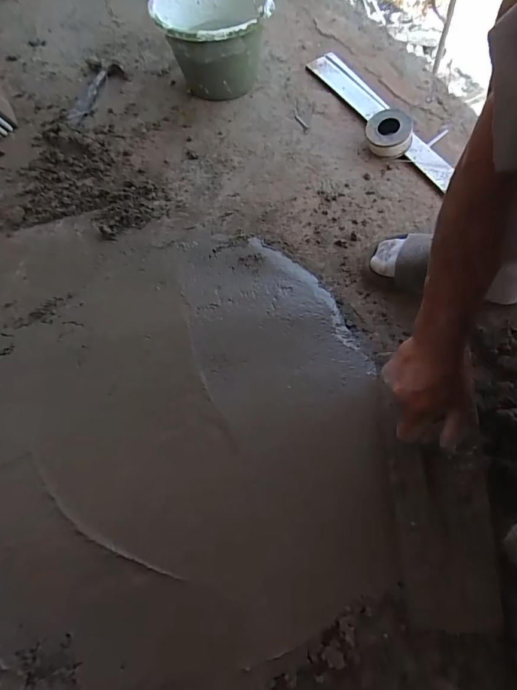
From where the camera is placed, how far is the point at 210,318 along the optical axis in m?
0.65

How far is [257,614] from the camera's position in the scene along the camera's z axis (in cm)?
49.6

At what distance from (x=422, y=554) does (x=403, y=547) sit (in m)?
0.02

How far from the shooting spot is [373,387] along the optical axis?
1.860ft

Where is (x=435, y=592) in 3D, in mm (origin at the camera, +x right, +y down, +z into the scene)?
(189, 259, 443)

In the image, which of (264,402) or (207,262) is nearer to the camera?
(264,402)

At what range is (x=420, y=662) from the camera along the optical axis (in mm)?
465

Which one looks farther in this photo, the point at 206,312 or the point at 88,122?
the point at 88,122

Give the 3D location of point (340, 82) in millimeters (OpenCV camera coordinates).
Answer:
(180, -573, 860)

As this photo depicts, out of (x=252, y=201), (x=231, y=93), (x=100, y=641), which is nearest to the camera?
(x=100, y=641)

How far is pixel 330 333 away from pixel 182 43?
0.63m

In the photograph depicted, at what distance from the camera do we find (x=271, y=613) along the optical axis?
1.619 feet

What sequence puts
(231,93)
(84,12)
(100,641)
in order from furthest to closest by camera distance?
1. (84,12)
2. (231,93)
3. (100,641)

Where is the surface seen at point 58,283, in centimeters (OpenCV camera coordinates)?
(-34.0, -11.2, 74.8)

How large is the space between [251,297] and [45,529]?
411 mm

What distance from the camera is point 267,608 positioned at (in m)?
0.50

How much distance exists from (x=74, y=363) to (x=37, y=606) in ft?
0.99

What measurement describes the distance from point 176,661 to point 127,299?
482 millimetres

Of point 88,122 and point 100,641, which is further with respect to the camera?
point 88,122

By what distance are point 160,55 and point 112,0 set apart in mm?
345

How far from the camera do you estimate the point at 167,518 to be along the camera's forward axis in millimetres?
547

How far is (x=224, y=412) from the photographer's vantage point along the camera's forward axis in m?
0.59

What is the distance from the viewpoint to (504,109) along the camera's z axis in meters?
0.26
